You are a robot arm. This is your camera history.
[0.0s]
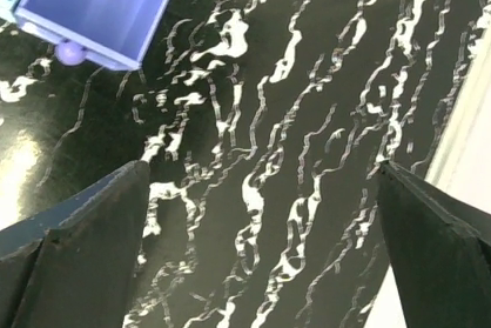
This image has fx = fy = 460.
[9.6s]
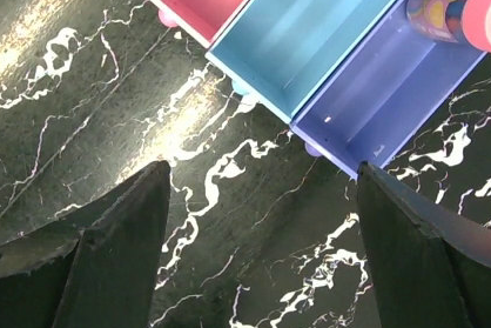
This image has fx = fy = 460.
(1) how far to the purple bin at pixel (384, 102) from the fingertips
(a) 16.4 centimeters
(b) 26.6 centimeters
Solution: (b) 26.6 centimeters
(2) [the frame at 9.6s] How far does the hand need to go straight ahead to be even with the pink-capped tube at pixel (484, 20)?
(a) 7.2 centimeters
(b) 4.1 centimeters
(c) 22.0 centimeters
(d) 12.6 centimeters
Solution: (d) 12.6 centimeters
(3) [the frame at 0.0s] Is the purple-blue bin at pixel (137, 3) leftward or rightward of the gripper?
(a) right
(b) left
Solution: (b) left
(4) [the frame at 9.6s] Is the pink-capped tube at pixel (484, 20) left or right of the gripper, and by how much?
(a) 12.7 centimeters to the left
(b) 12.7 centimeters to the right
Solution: (b) 12.7 centimeters to the right
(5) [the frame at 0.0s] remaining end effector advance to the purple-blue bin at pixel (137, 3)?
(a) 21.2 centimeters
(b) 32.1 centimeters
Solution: (a) 21.2 centimeters
